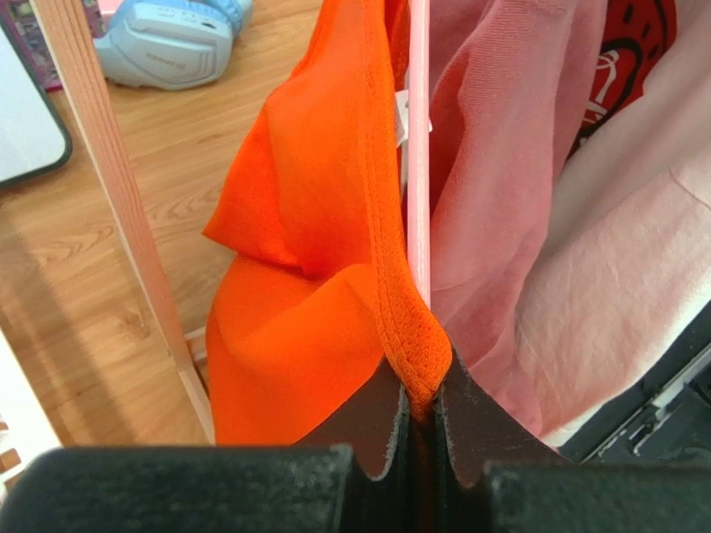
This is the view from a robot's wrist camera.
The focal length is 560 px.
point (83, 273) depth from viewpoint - 520mm
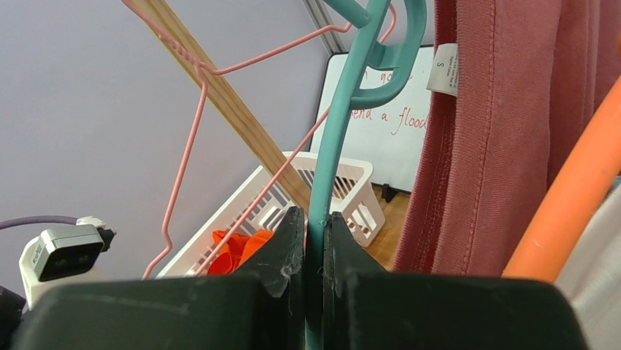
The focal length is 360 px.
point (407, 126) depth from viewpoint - 729mm
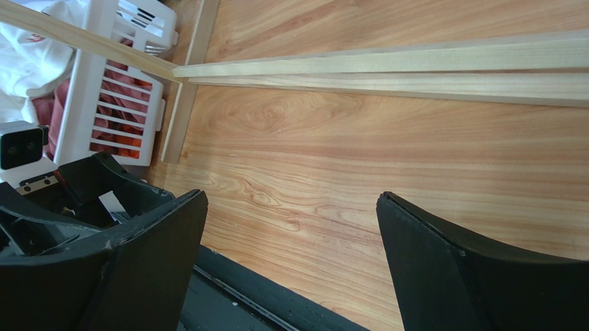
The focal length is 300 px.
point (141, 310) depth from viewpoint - 90mm
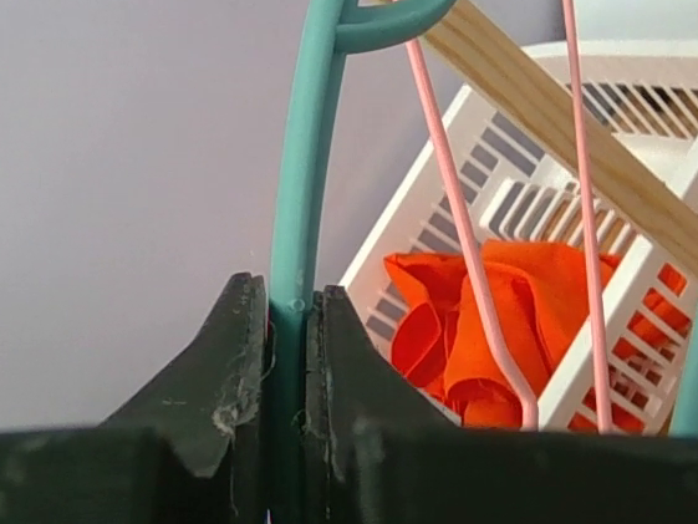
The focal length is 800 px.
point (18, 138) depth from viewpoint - 656mm
